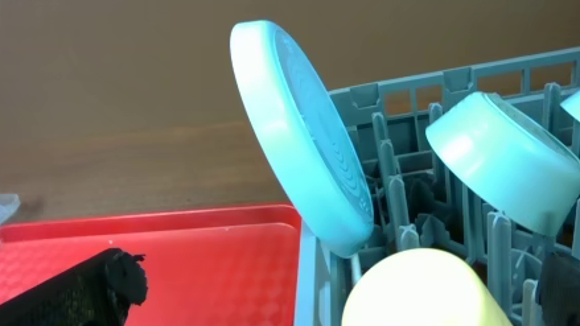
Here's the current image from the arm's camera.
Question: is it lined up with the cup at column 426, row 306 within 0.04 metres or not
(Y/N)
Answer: N

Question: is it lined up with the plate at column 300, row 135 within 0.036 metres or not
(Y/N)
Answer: Y

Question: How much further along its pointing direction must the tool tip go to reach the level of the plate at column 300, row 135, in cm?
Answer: 9.9 centimetres

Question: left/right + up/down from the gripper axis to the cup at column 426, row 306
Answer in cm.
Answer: right by 3.2 centimetres, down by 5.4 centimetres

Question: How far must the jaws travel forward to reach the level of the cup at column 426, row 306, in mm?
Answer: 38 millimetres

